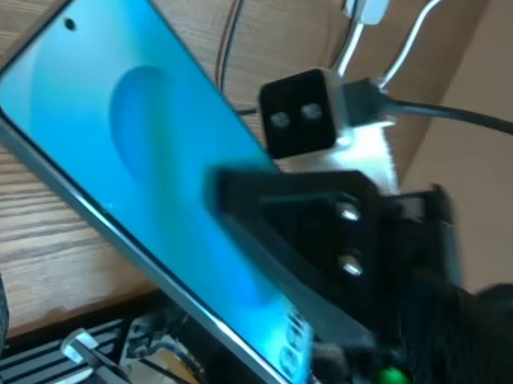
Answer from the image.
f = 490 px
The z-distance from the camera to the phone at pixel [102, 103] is 5in.
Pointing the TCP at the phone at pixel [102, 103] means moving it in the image up.
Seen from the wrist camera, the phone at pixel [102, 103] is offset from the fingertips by 1in to the left.
